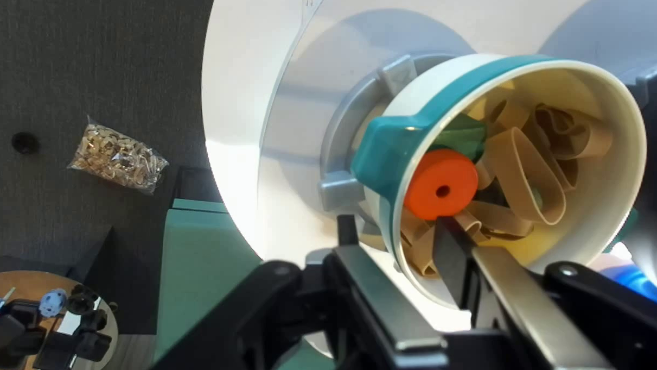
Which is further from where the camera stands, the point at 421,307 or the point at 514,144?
the point at 421,307

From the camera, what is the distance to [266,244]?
0.252 meters

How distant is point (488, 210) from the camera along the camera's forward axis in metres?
0.202

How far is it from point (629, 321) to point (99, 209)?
1.544 metres

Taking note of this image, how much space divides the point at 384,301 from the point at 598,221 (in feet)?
0.524

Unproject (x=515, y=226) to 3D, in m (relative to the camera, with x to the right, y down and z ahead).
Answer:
(0.094, 0.021, 0.200)

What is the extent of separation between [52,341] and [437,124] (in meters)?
1.371

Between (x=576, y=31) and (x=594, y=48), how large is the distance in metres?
0.020

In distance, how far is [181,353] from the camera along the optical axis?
0.254 feet

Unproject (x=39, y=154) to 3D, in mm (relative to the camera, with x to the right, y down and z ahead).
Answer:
(-925, -97, 1268)

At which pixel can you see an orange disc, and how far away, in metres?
[442, 184], 0.184 metres

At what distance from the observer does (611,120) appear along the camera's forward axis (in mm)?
181

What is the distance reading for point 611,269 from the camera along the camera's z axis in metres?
0.335

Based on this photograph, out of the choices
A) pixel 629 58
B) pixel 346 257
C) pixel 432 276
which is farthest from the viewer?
pixel 629 58

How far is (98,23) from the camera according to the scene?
118.3 cm

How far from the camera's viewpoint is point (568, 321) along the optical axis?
0.089m

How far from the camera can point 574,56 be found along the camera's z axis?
0.250 metres

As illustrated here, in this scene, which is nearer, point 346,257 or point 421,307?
point 346,257
